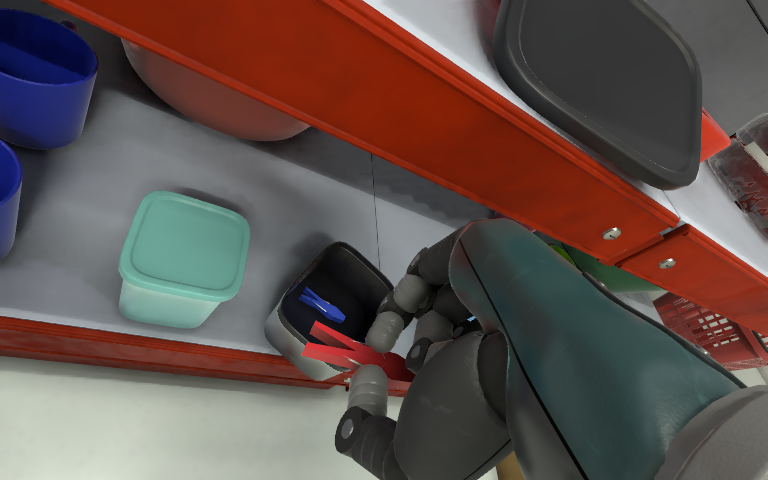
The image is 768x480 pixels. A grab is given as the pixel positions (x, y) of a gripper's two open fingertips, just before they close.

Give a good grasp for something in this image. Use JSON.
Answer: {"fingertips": [[314, 321], [325, 297]]}

